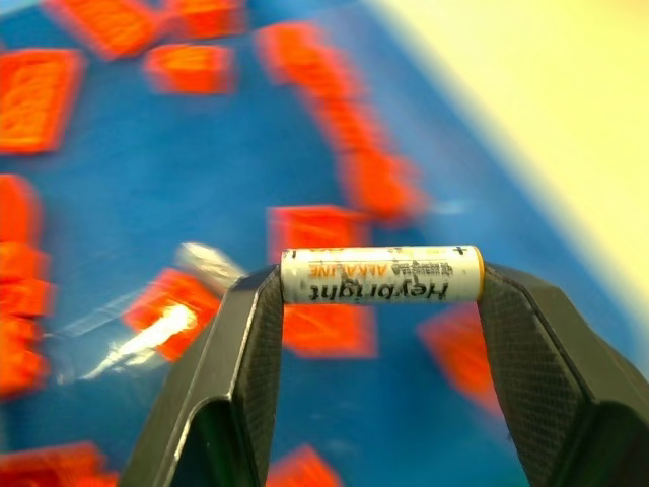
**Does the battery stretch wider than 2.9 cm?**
No

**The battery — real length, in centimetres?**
4.8 cm

